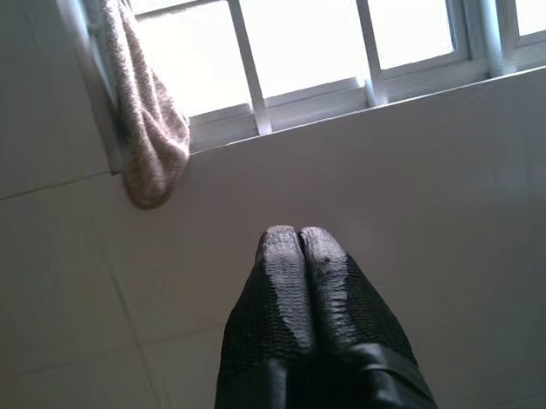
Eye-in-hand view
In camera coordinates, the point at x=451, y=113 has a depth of 44.1 cm.
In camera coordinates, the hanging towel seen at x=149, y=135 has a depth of 40.5 cm.
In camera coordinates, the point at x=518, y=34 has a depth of 51.7 cm.
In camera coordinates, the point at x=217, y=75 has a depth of 51.5 cm.
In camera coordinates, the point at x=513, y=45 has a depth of 51.5 cm.
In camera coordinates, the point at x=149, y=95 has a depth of 43.3 cm.
